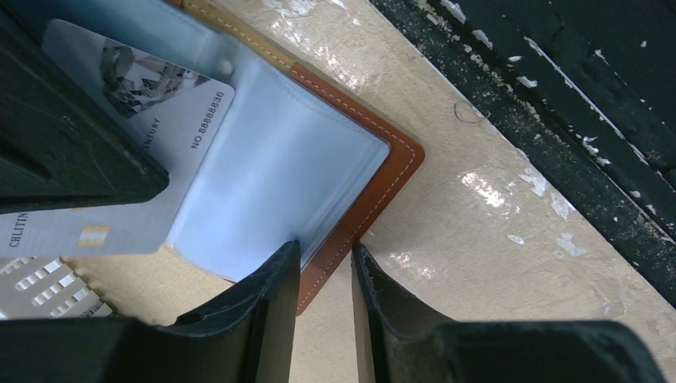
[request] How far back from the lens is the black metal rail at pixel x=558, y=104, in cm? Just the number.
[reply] 11.4
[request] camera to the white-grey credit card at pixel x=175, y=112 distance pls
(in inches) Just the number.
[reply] 4.7
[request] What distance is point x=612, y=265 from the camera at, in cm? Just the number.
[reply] 13.7
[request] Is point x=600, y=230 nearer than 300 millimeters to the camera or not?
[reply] Yes.
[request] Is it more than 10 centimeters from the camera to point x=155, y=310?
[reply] Yes.
